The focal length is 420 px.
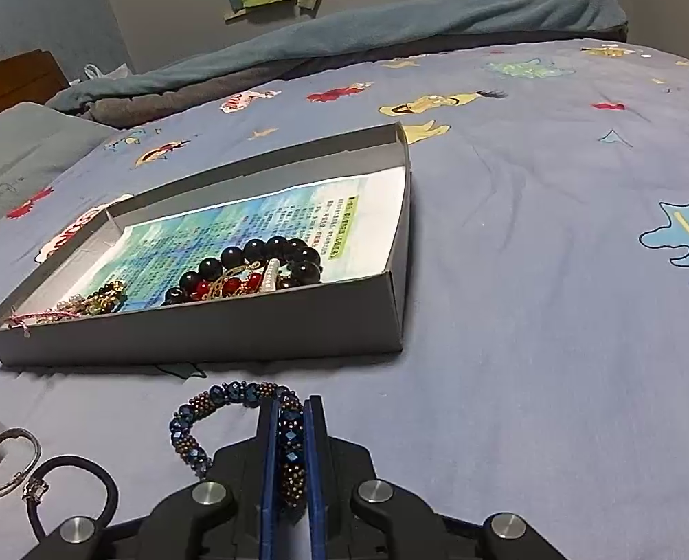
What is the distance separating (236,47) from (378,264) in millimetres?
1147

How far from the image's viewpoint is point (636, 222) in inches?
7.21

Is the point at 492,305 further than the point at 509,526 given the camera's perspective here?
Yes

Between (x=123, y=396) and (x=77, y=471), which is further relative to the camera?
(x=123, y=396)

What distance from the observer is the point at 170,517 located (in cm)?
6.3

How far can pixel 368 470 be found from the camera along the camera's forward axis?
0.087 m

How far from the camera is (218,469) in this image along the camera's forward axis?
82 millimetres

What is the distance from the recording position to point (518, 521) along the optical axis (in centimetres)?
6.7

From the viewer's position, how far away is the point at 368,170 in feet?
1.017

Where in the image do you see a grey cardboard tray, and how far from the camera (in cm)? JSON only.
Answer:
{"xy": [222, 332], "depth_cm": 16.5}

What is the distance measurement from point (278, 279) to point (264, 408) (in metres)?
0.104

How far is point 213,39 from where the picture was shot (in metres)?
2.048

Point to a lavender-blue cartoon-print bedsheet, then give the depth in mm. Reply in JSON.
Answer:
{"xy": [532, 242], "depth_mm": 191}

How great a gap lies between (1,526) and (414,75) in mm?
796

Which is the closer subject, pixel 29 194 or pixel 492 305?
pixel 492 305

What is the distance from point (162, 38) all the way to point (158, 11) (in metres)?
0.182

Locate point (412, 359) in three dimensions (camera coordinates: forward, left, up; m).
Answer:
(0.151, -0.025, -0.029)

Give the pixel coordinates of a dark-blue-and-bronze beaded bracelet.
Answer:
[217,400]

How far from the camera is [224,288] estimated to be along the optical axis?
211mm

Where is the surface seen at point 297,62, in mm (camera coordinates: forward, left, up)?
(1055, 113, 601)
